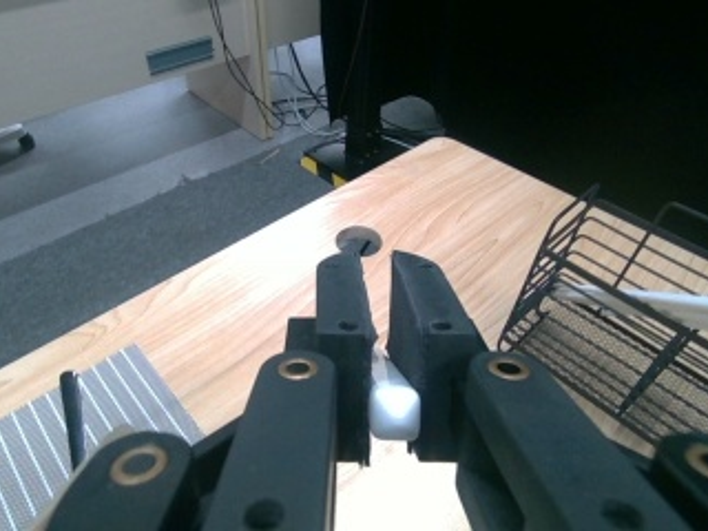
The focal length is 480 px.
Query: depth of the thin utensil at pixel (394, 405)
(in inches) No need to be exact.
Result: That's 3 inches.
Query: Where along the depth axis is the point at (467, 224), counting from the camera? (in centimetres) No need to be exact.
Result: 55 centimetres, roughly.
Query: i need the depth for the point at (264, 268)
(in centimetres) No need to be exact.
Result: I'd say 48 centimetres.
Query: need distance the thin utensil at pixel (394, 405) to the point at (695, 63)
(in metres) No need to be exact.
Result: Best guess: 1.29 metres.
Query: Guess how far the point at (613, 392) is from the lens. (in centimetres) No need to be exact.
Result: About 40 centimetres.
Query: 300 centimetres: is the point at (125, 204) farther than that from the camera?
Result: no
